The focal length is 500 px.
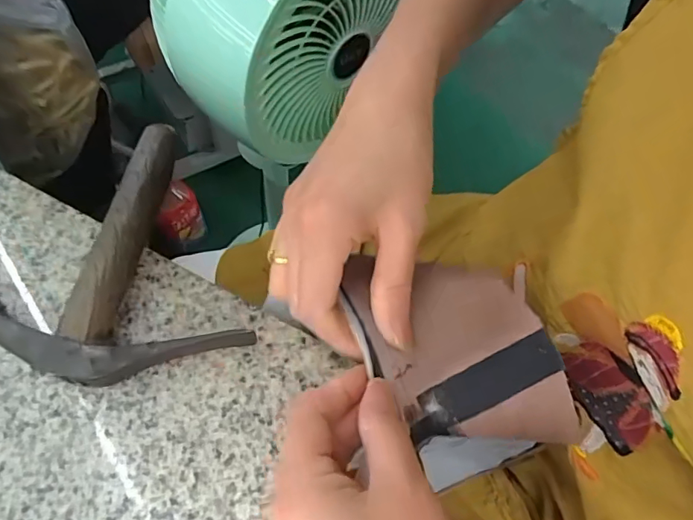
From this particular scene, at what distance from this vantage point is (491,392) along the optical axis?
21.1cm

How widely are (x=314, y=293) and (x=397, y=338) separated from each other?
4.2 cm

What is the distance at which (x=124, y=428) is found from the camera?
239mm

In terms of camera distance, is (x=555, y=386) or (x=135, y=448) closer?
(x=555, y=386)

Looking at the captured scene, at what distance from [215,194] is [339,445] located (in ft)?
3.368

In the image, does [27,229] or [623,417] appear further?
[27,229]

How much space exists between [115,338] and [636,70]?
269 mm

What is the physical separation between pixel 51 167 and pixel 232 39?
426mm

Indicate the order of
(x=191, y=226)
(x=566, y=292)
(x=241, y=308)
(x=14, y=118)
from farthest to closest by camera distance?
(x=191, y=226)
(x=14, y=118)
(x=241, y=308)
(x=566, y=292)

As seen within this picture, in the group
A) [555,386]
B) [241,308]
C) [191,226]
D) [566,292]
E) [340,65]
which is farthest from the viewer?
[191,226]

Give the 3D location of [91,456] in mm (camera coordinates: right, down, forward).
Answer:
(-119, 91, 233)

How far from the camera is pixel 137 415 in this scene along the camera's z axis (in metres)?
0.243

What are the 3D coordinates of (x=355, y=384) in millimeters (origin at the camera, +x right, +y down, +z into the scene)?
(4, 53, 215)

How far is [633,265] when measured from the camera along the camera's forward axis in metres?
0.182

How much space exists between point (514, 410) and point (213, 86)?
14.92 inches

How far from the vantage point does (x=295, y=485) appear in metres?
0.165

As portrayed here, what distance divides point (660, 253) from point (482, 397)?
0.088 meters

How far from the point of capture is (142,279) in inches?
10.90

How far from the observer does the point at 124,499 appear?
0.738ft

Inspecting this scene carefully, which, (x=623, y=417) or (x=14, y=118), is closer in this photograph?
(x=623, y=417)

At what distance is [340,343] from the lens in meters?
0.224

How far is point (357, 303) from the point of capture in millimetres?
233

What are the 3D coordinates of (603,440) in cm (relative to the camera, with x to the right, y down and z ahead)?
(13.3, 9.3, 25.8)
